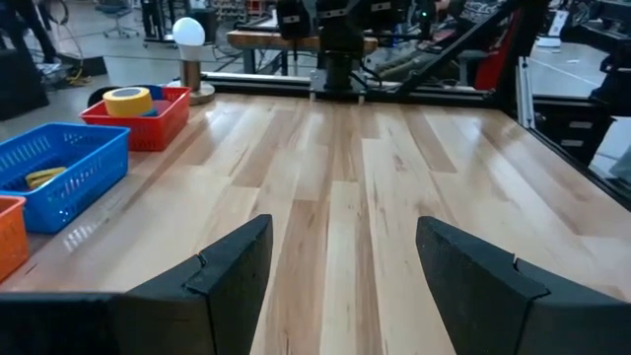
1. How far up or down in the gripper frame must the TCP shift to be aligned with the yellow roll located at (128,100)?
Up: 0.4 inches.
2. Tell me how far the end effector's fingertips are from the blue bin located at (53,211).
12.9 inches.
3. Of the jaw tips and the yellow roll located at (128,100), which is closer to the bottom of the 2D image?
The jaw tips.
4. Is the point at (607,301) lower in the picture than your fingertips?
Yes.
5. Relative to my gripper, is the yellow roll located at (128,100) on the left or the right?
Left.
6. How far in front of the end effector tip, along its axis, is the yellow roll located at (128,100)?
14.0 inches.
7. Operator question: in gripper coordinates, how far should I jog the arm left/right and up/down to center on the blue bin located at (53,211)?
Left: 10.4 inches; down: 3.0 inches.
